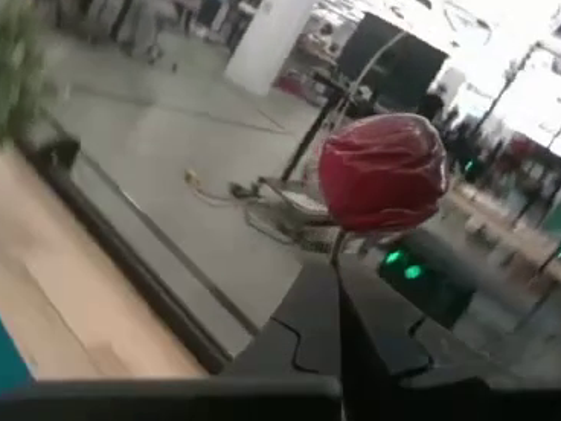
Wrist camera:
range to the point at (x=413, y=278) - 2.95 meters
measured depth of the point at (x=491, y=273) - 3.64 meters
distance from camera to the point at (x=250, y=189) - 3.73 meters
